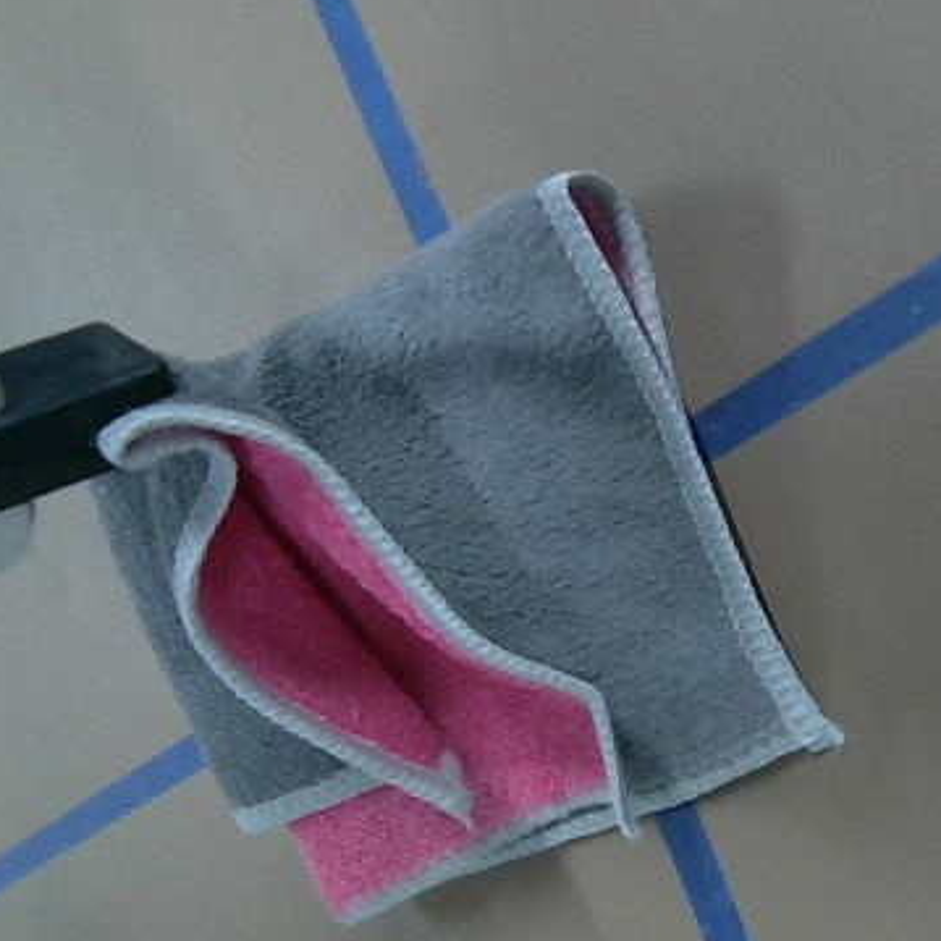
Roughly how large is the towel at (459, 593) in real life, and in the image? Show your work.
Physical size ≈ 12.1 cm
Endpoints: (340, 300), (560, 842)
Apparent size = √((560 - 340)² + (842 - 300)²) = 585 px
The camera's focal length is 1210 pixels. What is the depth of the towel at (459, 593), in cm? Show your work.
Distance from the camera = focal length × physical size / apparent size = 1210 × 12.1 / 585 = 25.0 cm
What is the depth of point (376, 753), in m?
0.250
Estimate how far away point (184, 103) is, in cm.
31.1
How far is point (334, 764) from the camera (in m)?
0.265
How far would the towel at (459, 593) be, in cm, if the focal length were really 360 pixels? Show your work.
Distance from the camera = focal length × physical size / apparent size = 360 × 12.1 / 585 = 7.4 cm
